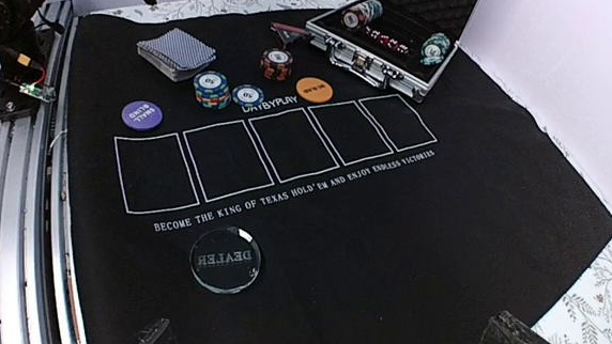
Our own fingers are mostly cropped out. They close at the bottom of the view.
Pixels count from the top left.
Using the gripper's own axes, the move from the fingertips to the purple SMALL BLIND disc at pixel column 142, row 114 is 20 centimetres left, 3 centimetres down and 29 centimetres forward.
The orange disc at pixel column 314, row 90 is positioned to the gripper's left.
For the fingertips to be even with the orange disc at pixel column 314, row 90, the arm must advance 40 centimetres.
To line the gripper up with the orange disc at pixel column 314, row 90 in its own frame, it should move 1 centimetre left and 4 centimetres down.
